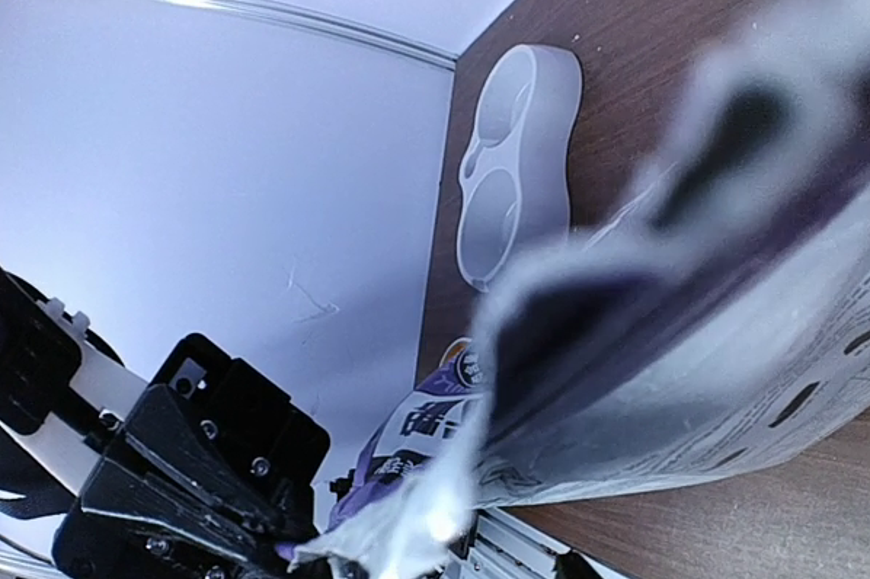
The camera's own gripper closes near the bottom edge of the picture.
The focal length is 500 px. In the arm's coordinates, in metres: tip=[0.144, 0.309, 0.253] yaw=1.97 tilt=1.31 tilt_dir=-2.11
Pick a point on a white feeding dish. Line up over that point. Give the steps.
White feeding dish: pixel (514, 168)
Going straight down, the gripper lands at: (863, 496)
Gap right in the image ≈ -0.200 m
Gap up in the image ≈ 0.357 m
Image right, in the arm's axes = (cos(yaw), sin(yaw)) = (cos(1.97), sin(1.97)) = (-0.389, 0.921)
Image up, in the arm's axes = (-sin(yaw), cos(yaw)) = (-0.921, -0.389)
Move = gap right × image right + gap up × image up = -0.200 × (-0.389, 0.921) + 0.357 × (-0.921, -0.389) = (-0.251, -0.323) m
Target = tip + move = (0.144, 0.309) + (-0.251, -0.323) = (-0.107, -0.014) m
Distance to move = √((-0.251)² + (-0.323)²) = 0.409 m
Already lined up (within 0.02 m)? 0.409 ≥ 0.02, so no
